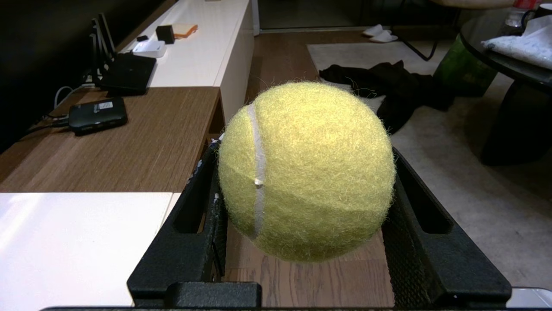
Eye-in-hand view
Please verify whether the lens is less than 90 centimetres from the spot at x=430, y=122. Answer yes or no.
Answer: no
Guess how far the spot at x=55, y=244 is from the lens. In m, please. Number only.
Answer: 0.387
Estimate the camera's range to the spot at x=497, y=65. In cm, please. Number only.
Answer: 78.6
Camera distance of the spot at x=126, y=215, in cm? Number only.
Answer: 42.1
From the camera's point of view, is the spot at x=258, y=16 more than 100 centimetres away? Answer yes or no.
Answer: yes
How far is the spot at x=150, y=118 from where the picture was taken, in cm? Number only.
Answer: 60.6
